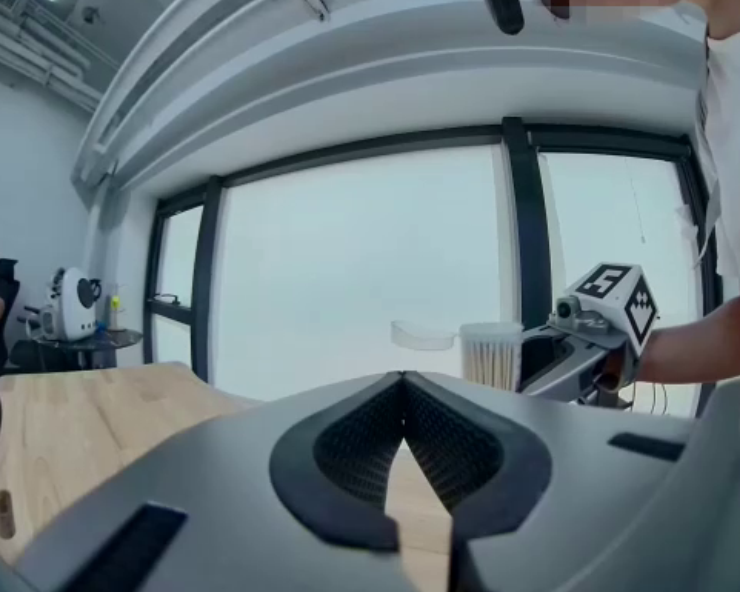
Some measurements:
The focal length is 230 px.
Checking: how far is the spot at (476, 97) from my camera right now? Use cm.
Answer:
57.3 centimetres
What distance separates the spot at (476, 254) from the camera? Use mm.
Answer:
813 millimetres
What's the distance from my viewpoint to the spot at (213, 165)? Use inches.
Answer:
44.3 inches
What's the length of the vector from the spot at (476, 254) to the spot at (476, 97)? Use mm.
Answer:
588 millimetres
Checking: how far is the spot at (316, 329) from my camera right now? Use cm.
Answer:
107.4 centimetres
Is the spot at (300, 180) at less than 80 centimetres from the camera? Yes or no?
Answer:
no
